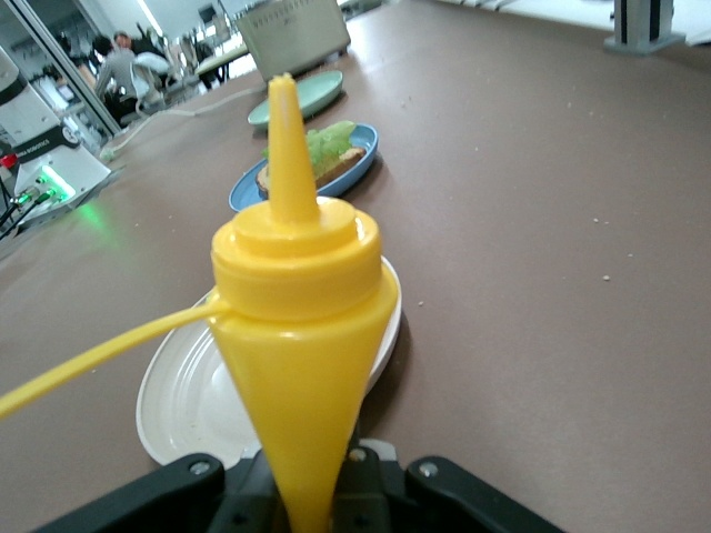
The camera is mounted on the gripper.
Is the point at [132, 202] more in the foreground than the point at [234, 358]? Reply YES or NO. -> NO
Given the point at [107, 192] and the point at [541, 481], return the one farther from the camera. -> the point at [107, 192]
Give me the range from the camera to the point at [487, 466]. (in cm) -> 19.7 cm
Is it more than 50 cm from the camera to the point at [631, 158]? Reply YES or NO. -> NO
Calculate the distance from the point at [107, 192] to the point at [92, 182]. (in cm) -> 9.1 cm
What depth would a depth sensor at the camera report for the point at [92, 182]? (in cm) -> 98.0 cm
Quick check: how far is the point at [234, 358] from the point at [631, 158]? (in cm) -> 35.6 cm
